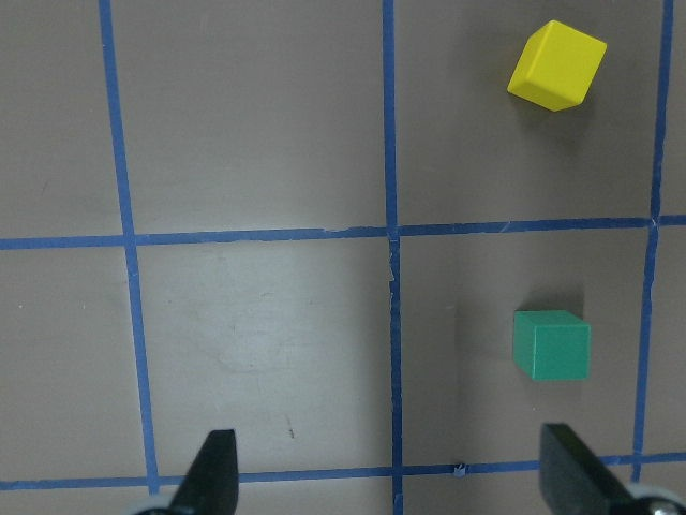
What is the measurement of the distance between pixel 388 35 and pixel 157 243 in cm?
27.6

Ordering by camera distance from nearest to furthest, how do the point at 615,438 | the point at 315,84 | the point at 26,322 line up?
1. the point at 315,84
2. the point at 26,322
3. the point at 615,438

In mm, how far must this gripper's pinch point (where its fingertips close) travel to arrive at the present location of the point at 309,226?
311

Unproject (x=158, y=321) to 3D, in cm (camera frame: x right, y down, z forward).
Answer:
(-17.6, 5.8, 46.7)

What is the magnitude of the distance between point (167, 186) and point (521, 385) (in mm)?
383

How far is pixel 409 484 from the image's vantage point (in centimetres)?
49.8

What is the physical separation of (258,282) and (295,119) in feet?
0.497

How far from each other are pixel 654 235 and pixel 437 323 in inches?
8.54

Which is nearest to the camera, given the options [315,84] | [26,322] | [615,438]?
[315,84]

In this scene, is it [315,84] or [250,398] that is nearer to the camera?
[315,84]

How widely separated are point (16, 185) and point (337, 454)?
1.277 feet

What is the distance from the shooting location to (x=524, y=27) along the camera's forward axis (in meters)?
0.432

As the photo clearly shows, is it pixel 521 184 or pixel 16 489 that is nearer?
pixel 521 184

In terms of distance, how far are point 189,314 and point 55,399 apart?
15.7 cm

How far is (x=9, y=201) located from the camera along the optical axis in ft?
1.463

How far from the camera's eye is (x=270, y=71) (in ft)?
1.422

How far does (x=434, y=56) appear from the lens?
0.434 meters

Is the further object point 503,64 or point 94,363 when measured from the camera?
point 94,363

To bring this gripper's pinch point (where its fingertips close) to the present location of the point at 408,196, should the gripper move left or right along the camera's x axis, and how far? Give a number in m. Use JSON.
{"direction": "right", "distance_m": 0.045}

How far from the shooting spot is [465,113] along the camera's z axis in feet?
1.451

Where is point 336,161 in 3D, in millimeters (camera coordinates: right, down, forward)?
(-9, -88, 447)

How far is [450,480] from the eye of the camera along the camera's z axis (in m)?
0.498

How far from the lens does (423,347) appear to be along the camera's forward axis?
476 mm

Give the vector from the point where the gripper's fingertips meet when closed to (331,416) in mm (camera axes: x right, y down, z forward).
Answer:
(-26, 96, 325)

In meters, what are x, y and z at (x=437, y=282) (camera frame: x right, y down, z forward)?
(0.086, 0.022, 0.466)

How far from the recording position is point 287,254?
0.459 metres

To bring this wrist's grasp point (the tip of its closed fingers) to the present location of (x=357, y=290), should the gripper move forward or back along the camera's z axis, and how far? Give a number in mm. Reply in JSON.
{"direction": "forward", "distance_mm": 306}
